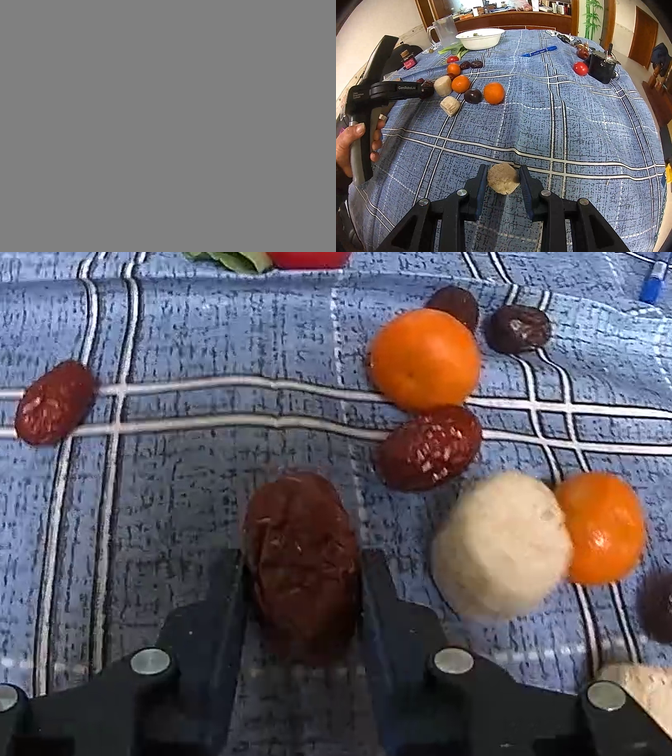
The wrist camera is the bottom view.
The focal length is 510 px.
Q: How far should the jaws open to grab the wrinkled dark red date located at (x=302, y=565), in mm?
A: 25 mm
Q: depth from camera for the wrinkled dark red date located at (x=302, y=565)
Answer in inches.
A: 4.2 in
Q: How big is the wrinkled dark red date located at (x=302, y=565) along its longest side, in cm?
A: 4.6 cm
